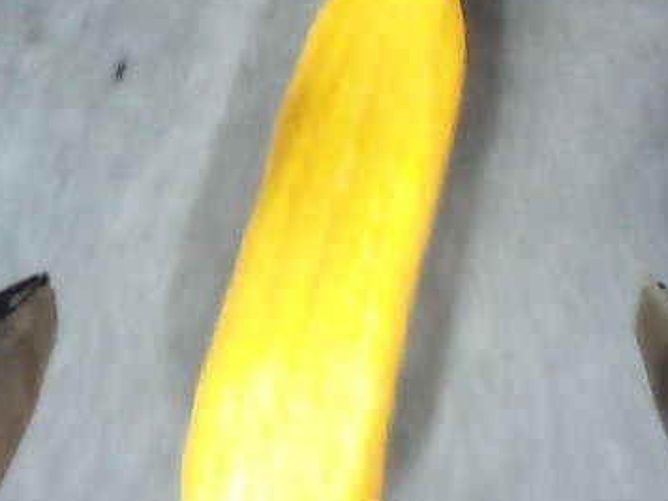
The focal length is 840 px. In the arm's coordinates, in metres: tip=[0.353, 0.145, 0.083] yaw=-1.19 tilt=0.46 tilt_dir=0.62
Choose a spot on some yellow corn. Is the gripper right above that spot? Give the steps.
Yellow corn: pixel (284, 462)
Where the gripper would land: (382, 279)
Error right in the picture ≈ -0.020 m
Error up in the picture ≈ -0.036 m
Picture right, in the arm's axes = (cos(yaw), sin(yaw)) = (cos(-1.19), sin(-1.19)) = (0.372, -0.928)
Picture up, in the arm's axes = (-sin(yaw), cos(yaw)) = (0.928, 0.372)
Move = error right × picture right + error up × picture up = -0.020 × (0.372, -0.928) + (-0.036) × (0.928, 0.372) = (-0.041, 0.005) m
Goal = tip + move = (0.353, 0.145) + (-0.041, 0.005) = (0.312, 0.150) m
Distance to move = √((-0.041)² + 0.005²) = 0.041 m
Lined up (within 0.02 m)? 0.041 ≥ 0.02, so no
